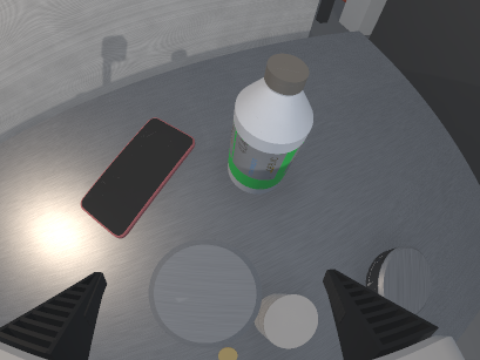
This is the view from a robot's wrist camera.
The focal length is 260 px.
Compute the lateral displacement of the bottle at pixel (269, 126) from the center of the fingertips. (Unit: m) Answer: 0.041 m to the right.
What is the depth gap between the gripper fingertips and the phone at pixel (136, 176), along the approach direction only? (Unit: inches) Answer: 7.3 in.
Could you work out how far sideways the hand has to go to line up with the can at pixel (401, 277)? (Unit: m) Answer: 0.201 m to the right.
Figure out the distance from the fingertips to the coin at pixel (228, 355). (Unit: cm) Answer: 17.5 cm.
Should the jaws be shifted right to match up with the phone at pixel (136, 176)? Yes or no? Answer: No.
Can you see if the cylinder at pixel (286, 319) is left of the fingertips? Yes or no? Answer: No.
